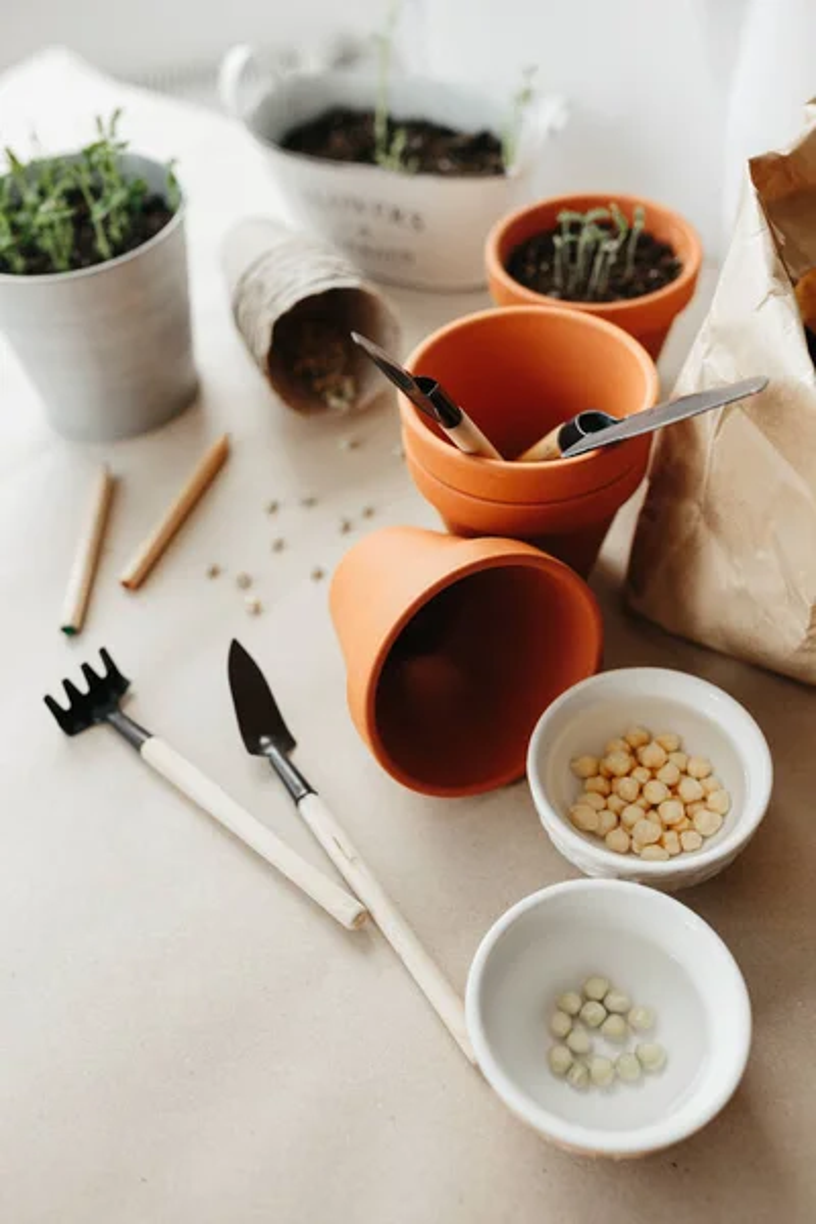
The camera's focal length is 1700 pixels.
[request] Guess how far the white ceramic bowl at x=635, y=967 is from the lens. I need it in cm.
[reply] 54.1 cm
[request] Which is farther from the spot the photo was taken from, the gardening tool at x=335, y=837 or the point at x=149, y=288?
[reply] the point at x=149, y=288
[request] quick q: the empty terracotta pot at x=457, y=651 farther from cam than the point at x=331, y=419?
[reply] no
[request] What's the range from the camera to the point at x=400, y=1035, in cm?
[reply] 55.1 cm
[request] Give me the range from the camera to the point at x=225, y=737. I need it in cm.
[reply] 62.8 cm
